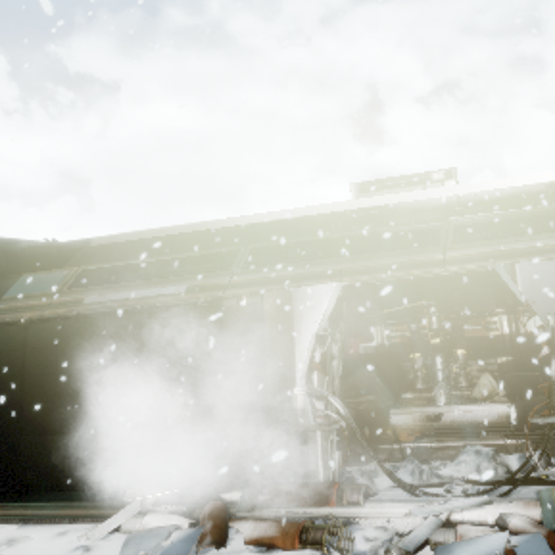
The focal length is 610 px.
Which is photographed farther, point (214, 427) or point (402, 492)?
point (214, 427)

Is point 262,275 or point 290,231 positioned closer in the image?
point 262,275

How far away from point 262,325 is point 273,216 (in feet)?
13.6

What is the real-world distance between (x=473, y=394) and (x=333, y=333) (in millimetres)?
7693

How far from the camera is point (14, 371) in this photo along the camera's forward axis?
38.4ft

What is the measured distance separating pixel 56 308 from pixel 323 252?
601cm

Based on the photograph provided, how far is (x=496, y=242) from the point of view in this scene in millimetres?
8780

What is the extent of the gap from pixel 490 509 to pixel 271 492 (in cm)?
290

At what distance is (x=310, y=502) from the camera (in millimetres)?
8552

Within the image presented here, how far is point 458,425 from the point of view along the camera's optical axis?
47.3ft

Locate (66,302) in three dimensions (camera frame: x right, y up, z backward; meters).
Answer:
(-3.62, -0.32, -11.96)

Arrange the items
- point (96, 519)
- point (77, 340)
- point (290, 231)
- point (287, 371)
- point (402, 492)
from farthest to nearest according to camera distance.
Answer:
point (290, 231) → point (77, 340) → point (96, 519) → point (287, 371) → point (402, 492)

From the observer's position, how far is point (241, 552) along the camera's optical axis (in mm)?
7791

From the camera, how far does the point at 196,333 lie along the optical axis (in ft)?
33.4

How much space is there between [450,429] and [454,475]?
5.96 m

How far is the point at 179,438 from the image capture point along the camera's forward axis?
1024cm

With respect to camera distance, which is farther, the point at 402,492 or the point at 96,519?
the point at 96,519

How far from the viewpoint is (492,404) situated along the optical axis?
1442cm

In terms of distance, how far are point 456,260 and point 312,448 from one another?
11.0 feet

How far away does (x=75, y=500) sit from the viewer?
1048cm

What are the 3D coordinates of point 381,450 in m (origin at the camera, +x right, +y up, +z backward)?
(2.22, -3.42, -13.29)

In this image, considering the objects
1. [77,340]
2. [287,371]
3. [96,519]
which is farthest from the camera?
[77,340]

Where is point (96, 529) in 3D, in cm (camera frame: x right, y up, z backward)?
(-222, -314, -934)
